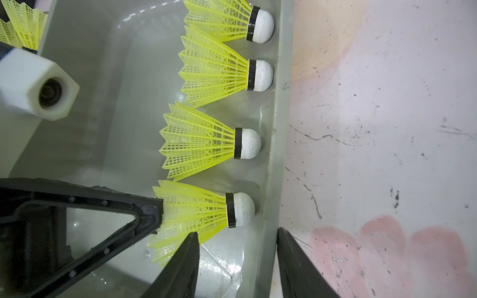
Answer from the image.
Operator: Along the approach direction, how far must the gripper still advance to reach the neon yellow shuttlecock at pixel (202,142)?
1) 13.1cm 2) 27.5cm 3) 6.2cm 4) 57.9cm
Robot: 3
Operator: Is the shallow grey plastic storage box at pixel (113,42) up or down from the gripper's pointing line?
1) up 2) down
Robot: 1
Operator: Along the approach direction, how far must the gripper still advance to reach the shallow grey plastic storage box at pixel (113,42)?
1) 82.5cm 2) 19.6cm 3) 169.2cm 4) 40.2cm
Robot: 2
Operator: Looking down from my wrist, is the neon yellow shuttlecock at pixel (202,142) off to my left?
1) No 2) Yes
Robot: 2
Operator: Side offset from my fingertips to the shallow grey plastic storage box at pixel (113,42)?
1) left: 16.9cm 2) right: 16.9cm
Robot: 1
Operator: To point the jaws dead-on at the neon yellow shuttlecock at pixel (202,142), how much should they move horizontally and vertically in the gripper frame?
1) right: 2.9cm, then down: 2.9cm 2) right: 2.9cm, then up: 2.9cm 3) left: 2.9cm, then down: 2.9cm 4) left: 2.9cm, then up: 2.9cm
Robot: 4
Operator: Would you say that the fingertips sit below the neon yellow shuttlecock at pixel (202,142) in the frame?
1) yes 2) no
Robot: 1
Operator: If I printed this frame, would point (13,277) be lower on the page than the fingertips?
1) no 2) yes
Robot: 2
